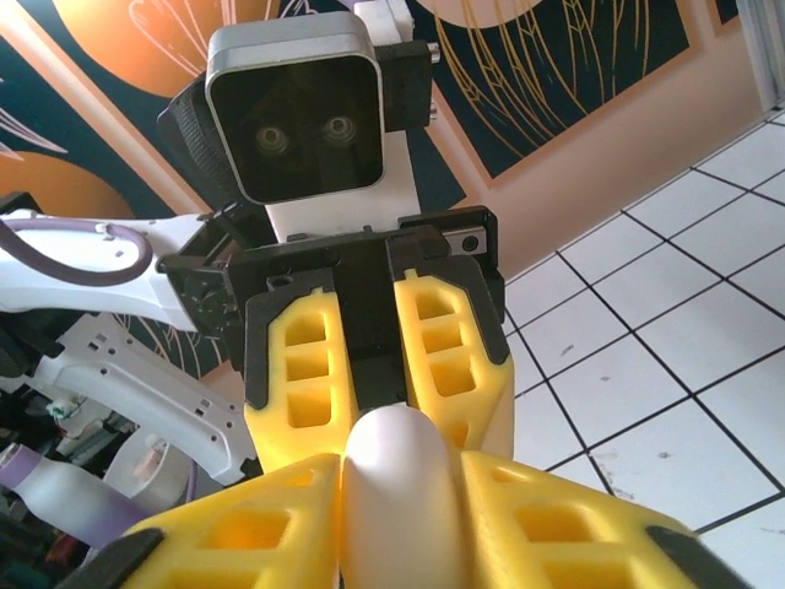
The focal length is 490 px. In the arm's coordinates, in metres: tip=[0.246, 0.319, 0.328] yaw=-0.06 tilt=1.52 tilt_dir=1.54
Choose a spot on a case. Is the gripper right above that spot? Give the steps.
Case: at (395, 473)
Where the gripper would land: (402, 478)
Offset right in the picture ~ 0.006 m
Offset up in the picture ~ -0.009 m
Picture right, in the arm's axes = (cos(yaw), sin(yaw)) = (cos(-0.06), sin(-0.06)) = (0.998, -0.060)
Picture up, in the arm's axes = (-sin(yaw), cos(yaw)) = (0.060, 0.998)
Move = offset right * picture right + offset up * picture up = 0.006 * (0.998, -0.060) + (-0.009) * (0.060, 0.998) = (0.005, -0.009) m
Goal = tip + move = (0.246, 0.319) + (0.005, -0.009) = (0.251, 0.310) m
Distance to move = sqrt(0.005**2 + (-0.009)**2) = 0.010 m
Lined up (within 0.02 m)? 0.010 < 0.02, so yes
